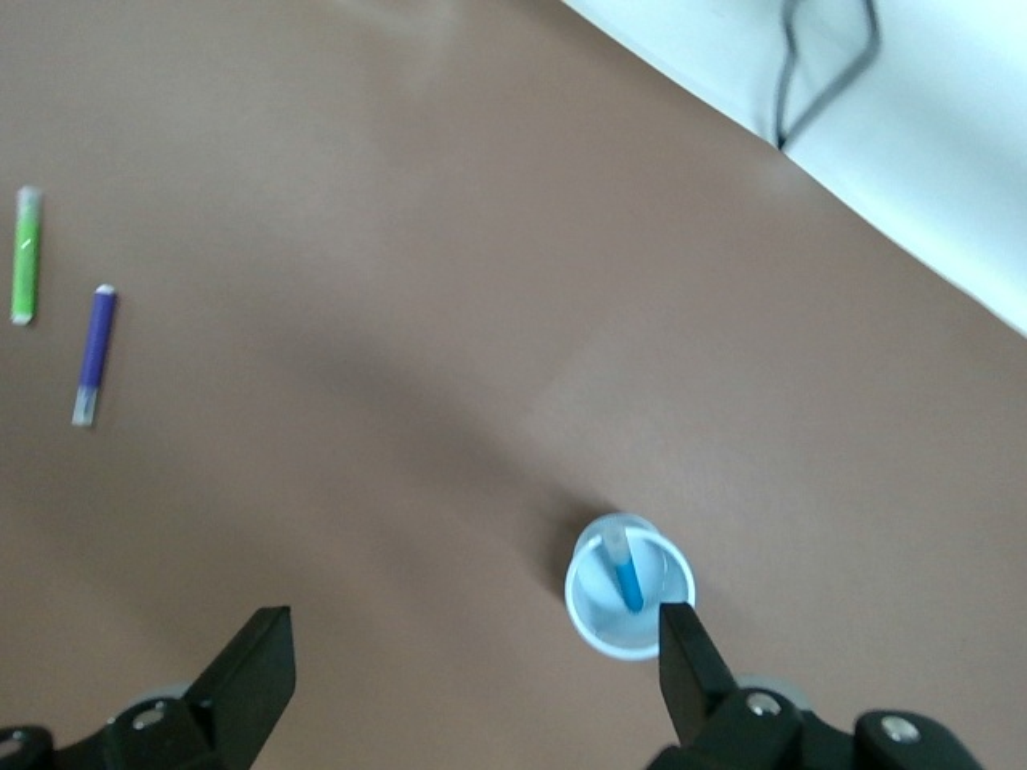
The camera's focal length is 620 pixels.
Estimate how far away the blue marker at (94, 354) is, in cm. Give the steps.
Physical span ≈ 13.4 cm
Endpoints: (82, 425), (107, 284)
Span in the image = √((107 - 82)² + (425 - 284)²) = 143 px
Depth = focal length · physical span / span in the image = 620 · 13.4 / 143 = 58.1 cm
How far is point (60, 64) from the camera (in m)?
0.621
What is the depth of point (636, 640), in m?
0.442
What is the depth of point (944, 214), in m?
0.531
